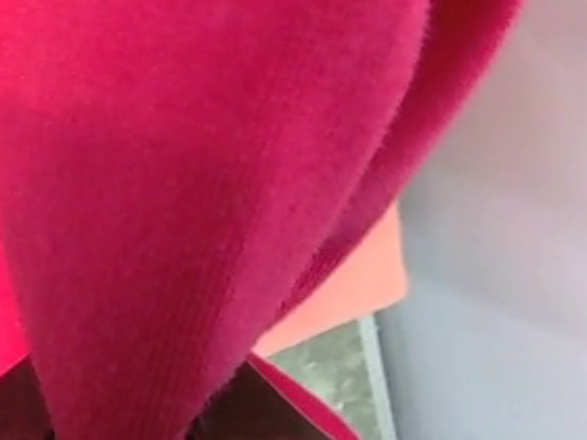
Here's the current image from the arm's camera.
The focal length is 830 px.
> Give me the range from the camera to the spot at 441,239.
0.309 m
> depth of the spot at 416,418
0.359 m
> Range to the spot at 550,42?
0.231 m
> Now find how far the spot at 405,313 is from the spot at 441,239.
0.046 m
